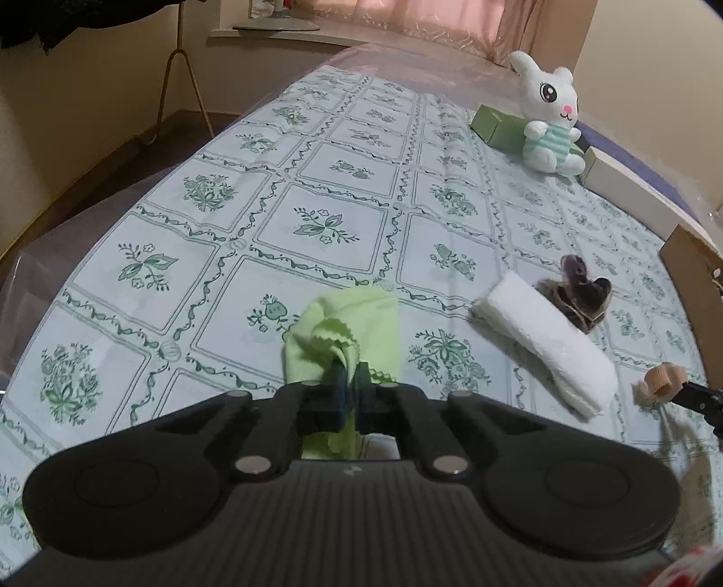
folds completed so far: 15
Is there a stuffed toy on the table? Yes, there is.
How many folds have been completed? 15 folds have been completed so far.
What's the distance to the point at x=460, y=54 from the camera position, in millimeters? 1320
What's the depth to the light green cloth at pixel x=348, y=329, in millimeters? 144
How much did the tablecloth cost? The photo doesn't show what the tablecloth cost, so I can't tell.
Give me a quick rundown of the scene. A black gripper is over a table with a white and green botanical-print tablecloth, right by a light green cloth. A rolled white cloth and a dark brown bundle lie to the right, with a white plush bunny and some boxes toward the back. A curtain and a windowsill are visible behind the table.
